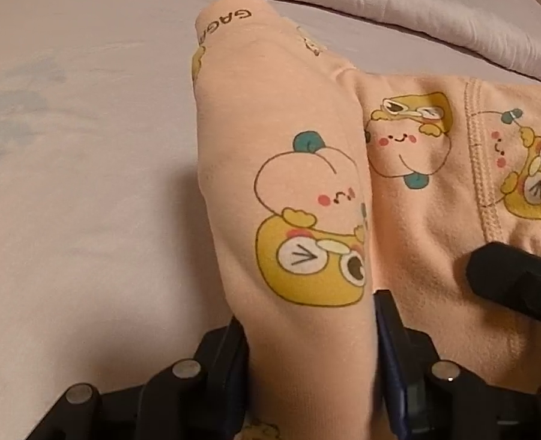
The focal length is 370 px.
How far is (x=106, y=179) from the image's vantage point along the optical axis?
8.85 inches

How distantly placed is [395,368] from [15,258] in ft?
0.719

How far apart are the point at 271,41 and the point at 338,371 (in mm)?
95

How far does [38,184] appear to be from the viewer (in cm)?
21.7

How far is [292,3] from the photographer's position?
43.3 cm

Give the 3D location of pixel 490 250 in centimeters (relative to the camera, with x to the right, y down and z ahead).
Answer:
(6.4, 1.0, 9.4)

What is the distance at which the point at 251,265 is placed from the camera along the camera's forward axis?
0.280ft

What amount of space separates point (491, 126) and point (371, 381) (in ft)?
0.320

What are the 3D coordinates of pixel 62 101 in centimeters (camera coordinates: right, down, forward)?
(-17.7, -9.5, 26.2)

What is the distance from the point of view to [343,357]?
0.079m

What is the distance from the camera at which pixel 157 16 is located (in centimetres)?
35.9

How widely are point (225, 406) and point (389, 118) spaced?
0.107m

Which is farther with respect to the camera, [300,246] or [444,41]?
[444,41]

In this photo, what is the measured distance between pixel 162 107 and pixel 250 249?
22.3 cm

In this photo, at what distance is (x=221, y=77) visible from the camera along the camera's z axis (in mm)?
101

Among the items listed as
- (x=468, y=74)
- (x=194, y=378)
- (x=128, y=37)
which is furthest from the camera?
(x=468, y=74)

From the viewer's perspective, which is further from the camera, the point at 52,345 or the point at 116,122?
the point at 116,122

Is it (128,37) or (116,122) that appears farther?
(128,37)

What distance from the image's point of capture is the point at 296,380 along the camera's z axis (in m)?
0.079

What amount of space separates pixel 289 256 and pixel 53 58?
345 mm

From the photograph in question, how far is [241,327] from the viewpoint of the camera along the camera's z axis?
0.297ft

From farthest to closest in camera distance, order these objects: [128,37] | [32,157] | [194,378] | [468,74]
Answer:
[468,74]
[128,37]
[32,157]
[194,378]

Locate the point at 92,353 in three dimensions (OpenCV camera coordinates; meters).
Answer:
(-0.095, 0.068, 0.168)
